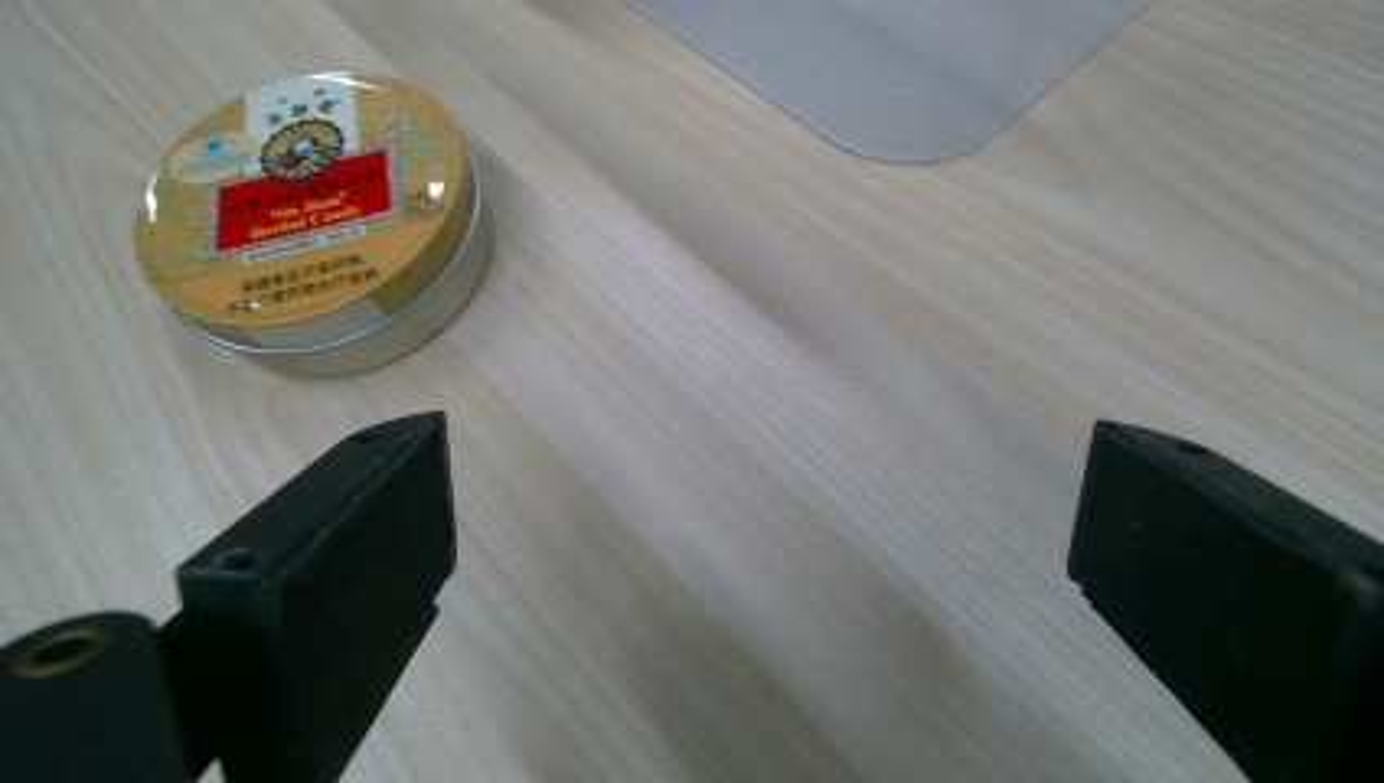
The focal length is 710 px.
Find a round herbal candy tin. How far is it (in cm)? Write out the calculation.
Location: (314, 220)
Edge pixels: (169, 301), (472, 150)
Span in the image = √((472 - 169)² + (301 - 150)²) = 339 px
Actual span ≈ 6.7 cm
Depth = focal length × actual span / span in the image = 710 × 6.7 / 339 = 14.0 cm
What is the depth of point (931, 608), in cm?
12.8
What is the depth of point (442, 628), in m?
0.13
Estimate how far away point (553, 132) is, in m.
0.18
